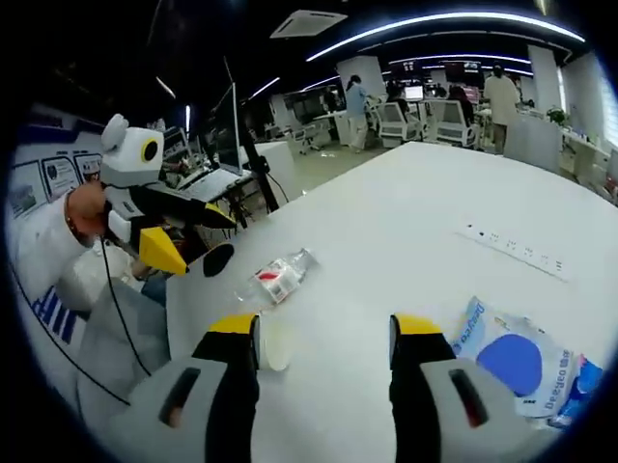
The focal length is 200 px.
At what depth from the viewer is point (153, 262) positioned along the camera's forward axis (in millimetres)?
96

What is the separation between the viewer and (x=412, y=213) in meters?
0.422

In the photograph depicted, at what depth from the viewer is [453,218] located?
368 mm

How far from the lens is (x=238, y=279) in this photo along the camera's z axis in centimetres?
38.9

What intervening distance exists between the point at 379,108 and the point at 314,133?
7.642 feet

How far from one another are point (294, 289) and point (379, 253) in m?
0.163

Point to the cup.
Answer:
(274, 345)

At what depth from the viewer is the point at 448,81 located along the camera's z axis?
1.963m

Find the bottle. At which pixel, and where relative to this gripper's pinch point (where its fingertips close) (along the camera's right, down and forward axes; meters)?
(278, 278), offset (-0.074, 0.026, 0.167)

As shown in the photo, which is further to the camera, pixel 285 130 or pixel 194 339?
pixel 285 130

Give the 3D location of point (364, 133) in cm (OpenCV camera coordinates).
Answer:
(80.6, -165.6, 337.6)

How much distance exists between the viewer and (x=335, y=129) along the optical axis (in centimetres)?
465.1

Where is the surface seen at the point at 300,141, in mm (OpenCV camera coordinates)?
(-458, -1980, 4533)

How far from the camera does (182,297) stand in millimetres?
369

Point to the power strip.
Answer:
[512, 246]

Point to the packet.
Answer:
(512, 362)

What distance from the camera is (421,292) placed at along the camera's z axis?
0.260 metres

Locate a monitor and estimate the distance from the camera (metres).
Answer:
[232, 124], 0.440 metres

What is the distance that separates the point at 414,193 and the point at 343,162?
2.960 meters

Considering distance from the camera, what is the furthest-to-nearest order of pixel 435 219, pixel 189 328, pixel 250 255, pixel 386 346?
pixel 250 255 → pixel 435 219 → pixel 189 328 → pixel 386 346

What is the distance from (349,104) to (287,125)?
2.437m
